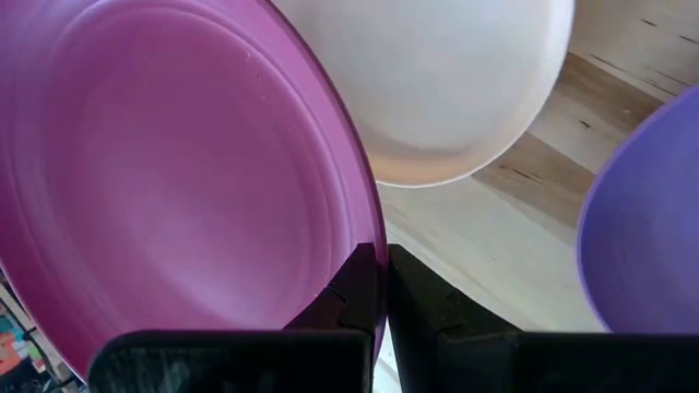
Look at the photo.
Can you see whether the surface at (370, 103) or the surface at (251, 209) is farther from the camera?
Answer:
the surface at (370, 103)
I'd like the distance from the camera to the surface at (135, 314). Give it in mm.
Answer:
168 millimeters
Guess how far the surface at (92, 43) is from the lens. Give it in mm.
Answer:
135 millimeters
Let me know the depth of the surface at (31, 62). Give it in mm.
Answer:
141 millimeters
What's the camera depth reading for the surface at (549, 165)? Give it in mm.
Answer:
203 millimeters
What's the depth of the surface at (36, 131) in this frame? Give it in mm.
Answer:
157 millimeters
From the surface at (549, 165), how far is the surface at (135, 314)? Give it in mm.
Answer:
233 millimeters
